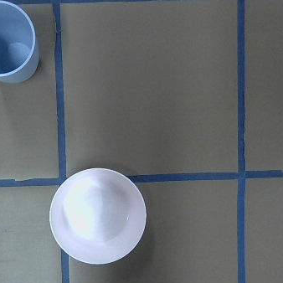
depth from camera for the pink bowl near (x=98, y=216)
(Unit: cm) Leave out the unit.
51.7
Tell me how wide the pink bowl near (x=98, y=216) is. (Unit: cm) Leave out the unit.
12.1
